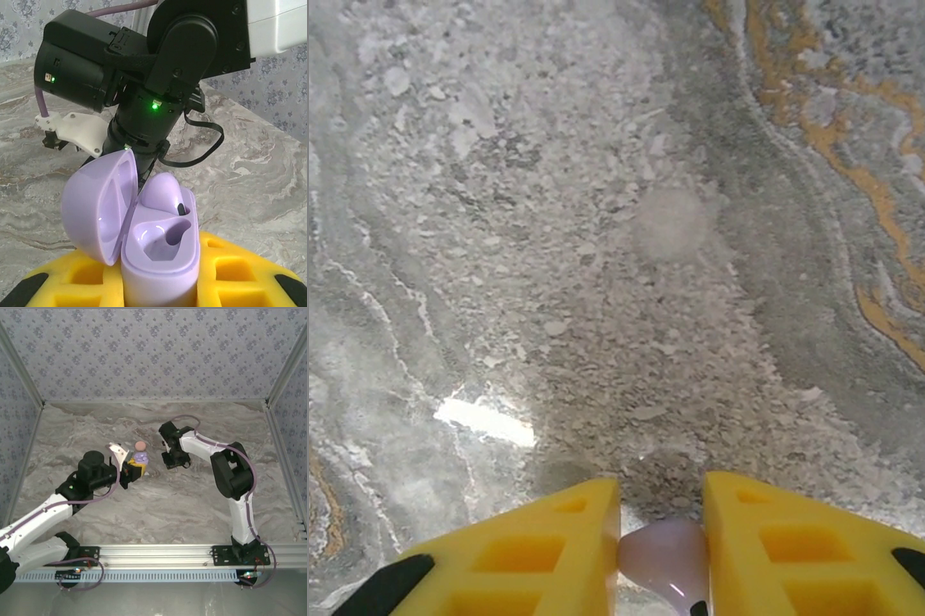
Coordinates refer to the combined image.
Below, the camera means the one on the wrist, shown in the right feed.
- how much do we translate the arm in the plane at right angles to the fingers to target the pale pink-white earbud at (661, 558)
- left 0.0 centimetres, down 0.5 centimetres
